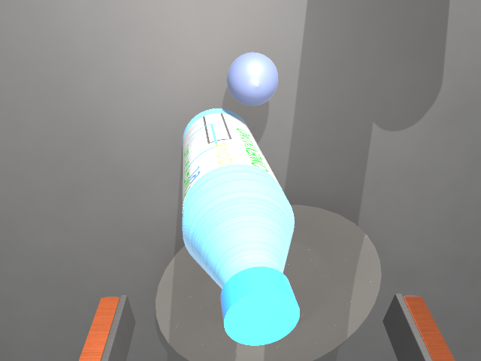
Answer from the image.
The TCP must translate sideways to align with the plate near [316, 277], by 87 mm to the right.
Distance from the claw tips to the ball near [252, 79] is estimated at 166 mm.
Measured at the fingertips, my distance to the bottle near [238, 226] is 37 mm.
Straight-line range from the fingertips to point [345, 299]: 315 mm.
